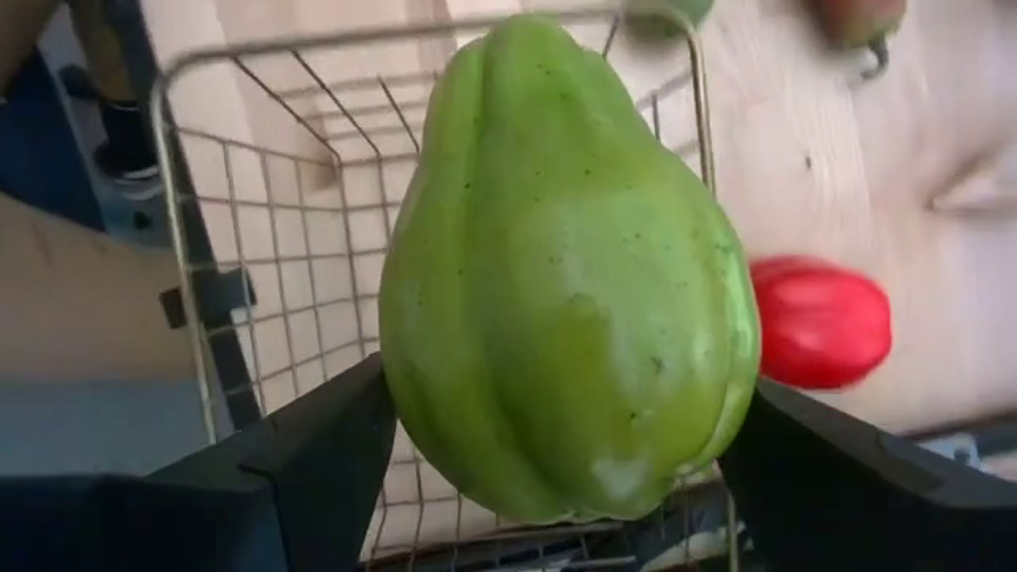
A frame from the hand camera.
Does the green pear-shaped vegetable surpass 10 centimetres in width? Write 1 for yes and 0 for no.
0

